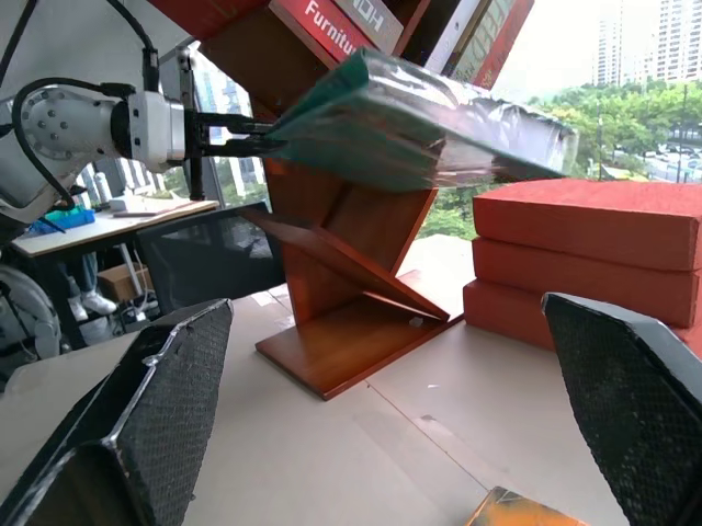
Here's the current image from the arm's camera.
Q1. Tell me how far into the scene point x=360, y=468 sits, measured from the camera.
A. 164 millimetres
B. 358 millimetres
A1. B

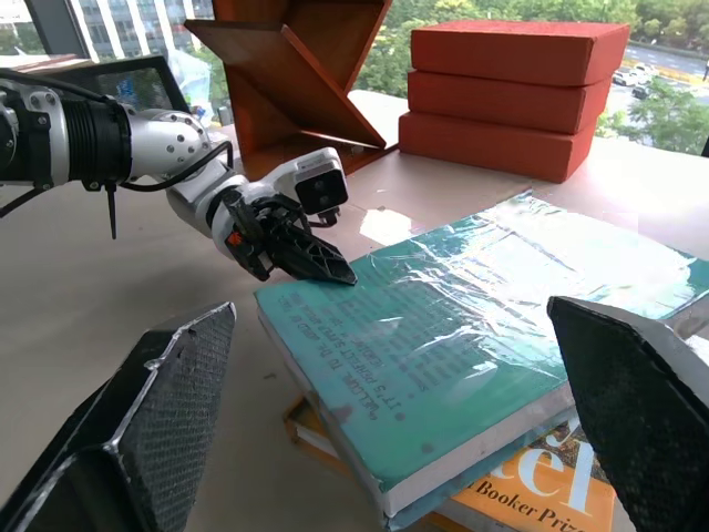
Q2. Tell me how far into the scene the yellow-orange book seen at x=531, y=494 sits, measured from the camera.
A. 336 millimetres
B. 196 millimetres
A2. B

